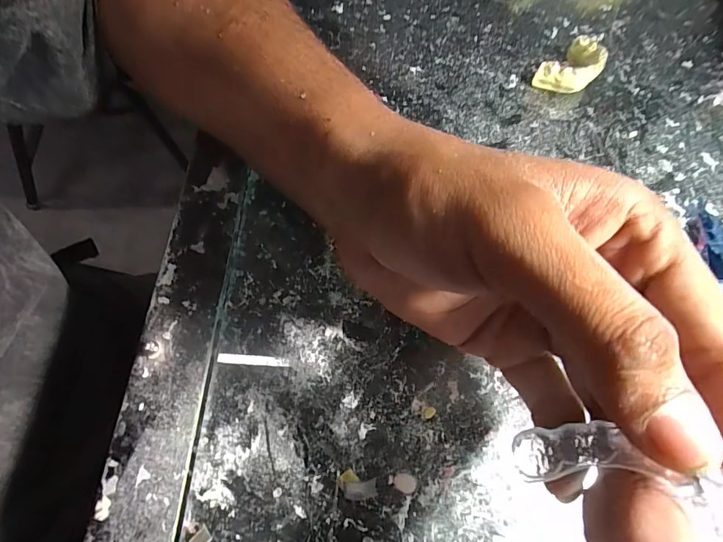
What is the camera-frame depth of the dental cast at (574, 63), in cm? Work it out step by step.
Edge pixels: (532, 87), (597, 39)
Actual size across the view ~ 5.2 cm
Apparent size = sqrt((597 - 532)**2 + (87 - 39)**2) = 81 px
Focal length ~ 420 px
Distance = focal length * actual size / apparent size = 420 * 5.2 / 81 = 27.0 cm
